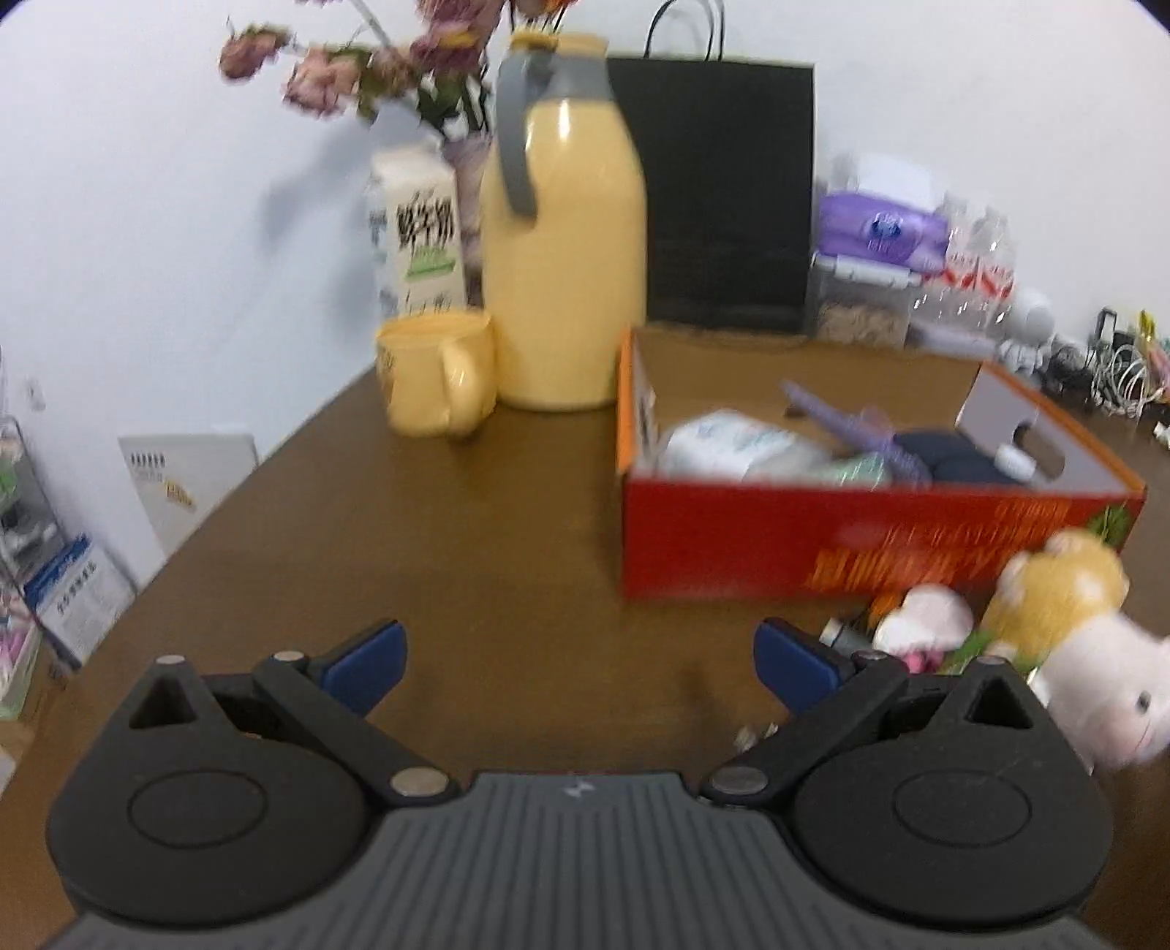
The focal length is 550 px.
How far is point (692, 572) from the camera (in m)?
0.234
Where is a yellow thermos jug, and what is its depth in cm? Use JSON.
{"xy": [562, 199], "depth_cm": 35.4}
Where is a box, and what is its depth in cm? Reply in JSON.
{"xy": [692, 539], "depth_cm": 22.4}
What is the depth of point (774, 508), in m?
0.210
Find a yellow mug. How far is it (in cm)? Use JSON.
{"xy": [436, 361], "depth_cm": 37.3}
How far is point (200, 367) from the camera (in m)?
0.746
